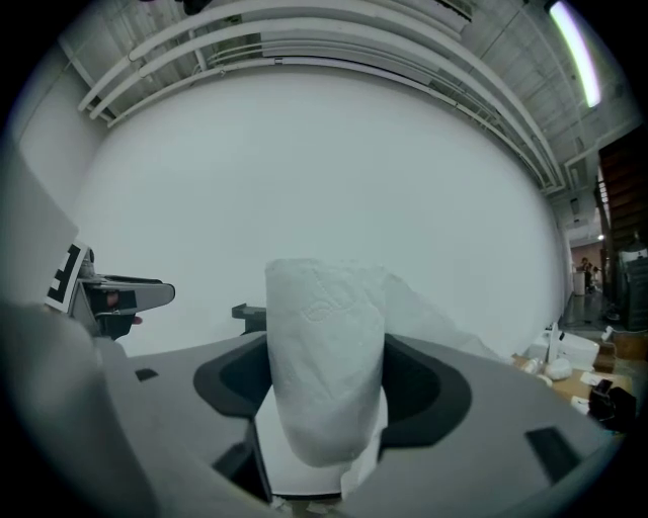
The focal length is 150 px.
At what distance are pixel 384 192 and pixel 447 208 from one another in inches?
11.98

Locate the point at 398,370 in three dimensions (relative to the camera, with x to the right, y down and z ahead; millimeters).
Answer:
(42, 67, 73)

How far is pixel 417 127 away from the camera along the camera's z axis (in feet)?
1.940

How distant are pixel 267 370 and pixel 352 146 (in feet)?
2.251

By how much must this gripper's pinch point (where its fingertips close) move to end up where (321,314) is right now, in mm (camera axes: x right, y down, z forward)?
(4, -23, -27)

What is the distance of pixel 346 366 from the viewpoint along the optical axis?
0.077 meters

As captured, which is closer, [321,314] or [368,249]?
[321,314]

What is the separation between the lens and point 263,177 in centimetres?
45.5

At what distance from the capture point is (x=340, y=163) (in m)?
0.496

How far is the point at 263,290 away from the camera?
0.395 metres

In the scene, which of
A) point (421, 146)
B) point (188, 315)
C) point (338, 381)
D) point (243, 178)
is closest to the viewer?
point (338, 381)

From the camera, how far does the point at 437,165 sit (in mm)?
554

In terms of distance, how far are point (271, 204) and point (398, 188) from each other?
44.8 centimetres

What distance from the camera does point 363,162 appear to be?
50.8 centimetres

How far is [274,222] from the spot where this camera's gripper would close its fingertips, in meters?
0.386

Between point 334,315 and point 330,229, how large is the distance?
38.1cm

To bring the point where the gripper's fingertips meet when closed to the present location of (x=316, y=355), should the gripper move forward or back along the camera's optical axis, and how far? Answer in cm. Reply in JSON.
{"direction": "back", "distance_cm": 3.0}

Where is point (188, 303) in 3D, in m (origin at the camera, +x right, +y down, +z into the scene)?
(-0.424, 0.139, 0.364)

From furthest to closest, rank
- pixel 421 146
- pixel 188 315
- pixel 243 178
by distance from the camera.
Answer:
1. pixel 421 146
2. pixel 243 178
3. pixel 188 315

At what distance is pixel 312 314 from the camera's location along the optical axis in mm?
80

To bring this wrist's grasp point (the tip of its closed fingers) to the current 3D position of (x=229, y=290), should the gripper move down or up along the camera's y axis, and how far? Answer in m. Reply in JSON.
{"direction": "down", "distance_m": 0.040}

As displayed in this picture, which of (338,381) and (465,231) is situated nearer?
(338,381)

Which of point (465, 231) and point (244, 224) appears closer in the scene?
point (244, 224)

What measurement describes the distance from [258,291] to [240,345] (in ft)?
1.145

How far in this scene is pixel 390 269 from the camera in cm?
44.5

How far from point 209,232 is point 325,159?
1.517 feet

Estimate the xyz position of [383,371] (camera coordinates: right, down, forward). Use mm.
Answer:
(39, 79, 88)
